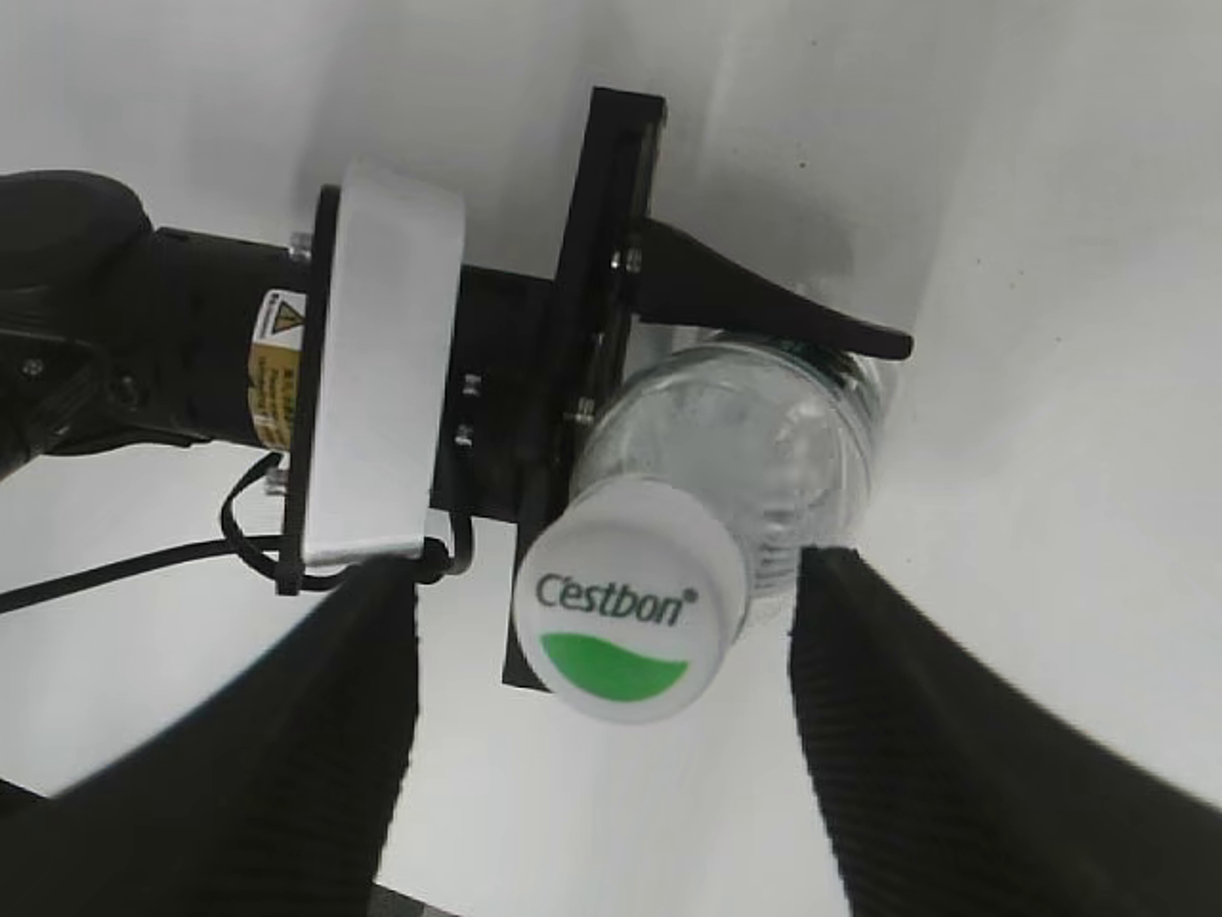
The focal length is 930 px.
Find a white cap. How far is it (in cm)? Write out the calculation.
Position in the image: (631, 593)
Endpoints: (548, 686), (715, 520)
Size in pixels = sqrt((715 - 548)**2 + (686 - 520)**2) = 235 px
Physical size ~ 3.0 cm
Depth = focal length * physical size / size in pixels = 930 * 3.0 / 235 = 11.9 cm
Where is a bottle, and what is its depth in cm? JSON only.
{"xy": [728, 459], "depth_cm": 16.6}
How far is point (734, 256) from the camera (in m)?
0.281
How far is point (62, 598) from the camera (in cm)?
39.9
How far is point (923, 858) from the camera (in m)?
0.079
